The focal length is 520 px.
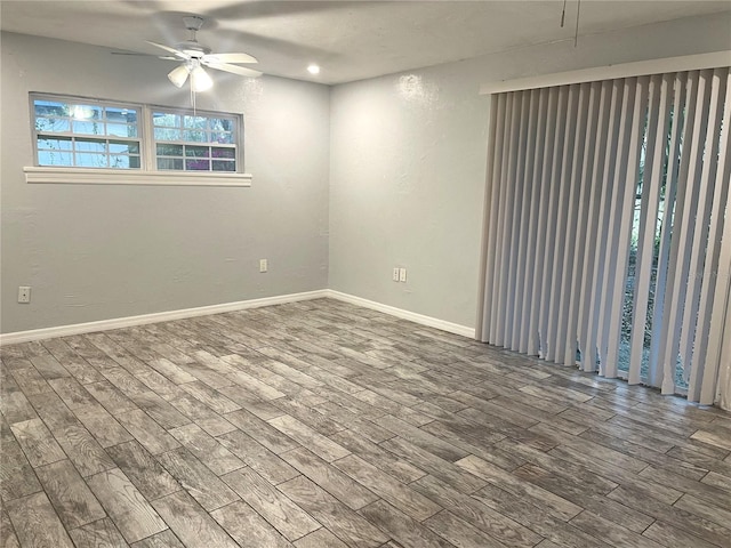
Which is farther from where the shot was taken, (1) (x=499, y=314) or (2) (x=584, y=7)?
(1) (x=499, y=314)

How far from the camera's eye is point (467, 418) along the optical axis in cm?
301

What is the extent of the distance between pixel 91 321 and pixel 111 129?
1641 millimetres

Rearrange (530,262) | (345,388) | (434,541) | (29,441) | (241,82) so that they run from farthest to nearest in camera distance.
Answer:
(241,82) → (530,262) → (345,388) → (29,441) → (434,541)

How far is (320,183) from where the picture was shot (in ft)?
19.0

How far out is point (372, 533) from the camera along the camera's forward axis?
6.54 feet

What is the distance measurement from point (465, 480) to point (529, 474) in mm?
310

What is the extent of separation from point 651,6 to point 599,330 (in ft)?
6.65

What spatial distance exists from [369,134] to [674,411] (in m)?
3.62

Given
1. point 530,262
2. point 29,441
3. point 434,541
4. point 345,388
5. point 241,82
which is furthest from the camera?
point 241,82

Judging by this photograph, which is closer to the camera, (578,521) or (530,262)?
(578,521)

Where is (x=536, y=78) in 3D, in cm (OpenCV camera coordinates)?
(123, -141, 378)

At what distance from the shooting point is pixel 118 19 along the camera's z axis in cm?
348

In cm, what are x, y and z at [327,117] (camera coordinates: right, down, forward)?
(-42, -172, 573)

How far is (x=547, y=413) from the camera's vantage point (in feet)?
10.1

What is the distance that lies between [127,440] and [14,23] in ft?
9.84

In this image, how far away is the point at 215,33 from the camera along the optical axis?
376 cm

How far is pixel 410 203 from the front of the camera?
5004 millimetres

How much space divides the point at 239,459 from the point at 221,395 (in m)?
0.81

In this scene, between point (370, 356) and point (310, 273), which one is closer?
point (370, 356)

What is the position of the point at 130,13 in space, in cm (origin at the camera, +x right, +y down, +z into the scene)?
(-149, -166, 333)

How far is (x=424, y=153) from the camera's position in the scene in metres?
4.80

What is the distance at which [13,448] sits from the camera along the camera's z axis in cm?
254
